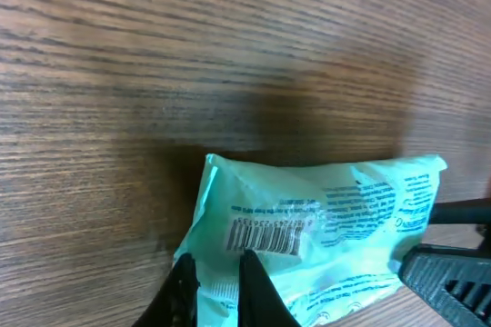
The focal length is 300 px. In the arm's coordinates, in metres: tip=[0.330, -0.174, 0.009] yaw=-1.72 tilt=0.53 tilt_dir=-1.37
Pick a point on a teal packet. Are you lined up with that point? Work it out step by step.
Teal packet: at (330, 219)
Going straight down, the gripper lands at: (216, 268)
Offset right in the image ≈ 0.044 m
Offset up in the image ≈ 0.011 m
Image right, in the arm's axes = (cos(yaw), sin(yaw)) = (cos(-1.72), sin(-1.72)) = (-0.149, -0.989)
Image up, in the arm's axes = (-sin(yaw), cos(yaw)) = (0.989, -0.149)
Move = offset right * image right + offset up * image up = 0.044 * (-0.149, -0.989) + 0.011 * (0.989, -0.149) = (0.004, -0.045) m
Target = tip + move = (0.330, -0.174) + (0.004, -0.045) = (0.334, -0.219) m
Length of the move = sqrt(0.004^2 + (-0.045)^2) = 0.045 m
Lined up (within 0.02 m)? 0.045 >= 0.02, so no
